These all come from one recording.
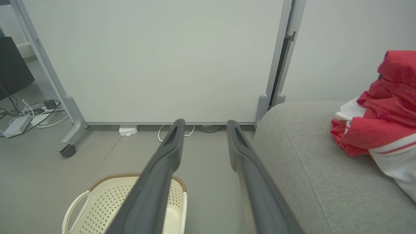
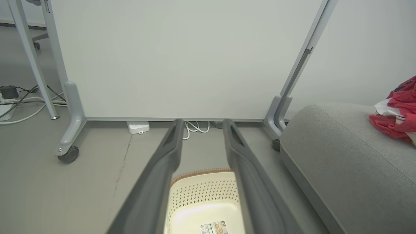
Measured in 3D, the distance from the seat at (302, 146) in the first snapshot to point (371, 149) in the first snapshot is 0.11 m.
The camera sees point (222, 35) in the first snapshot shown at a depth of 0.59 m.
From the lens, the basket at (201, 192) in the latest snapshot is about 0.50 m away.
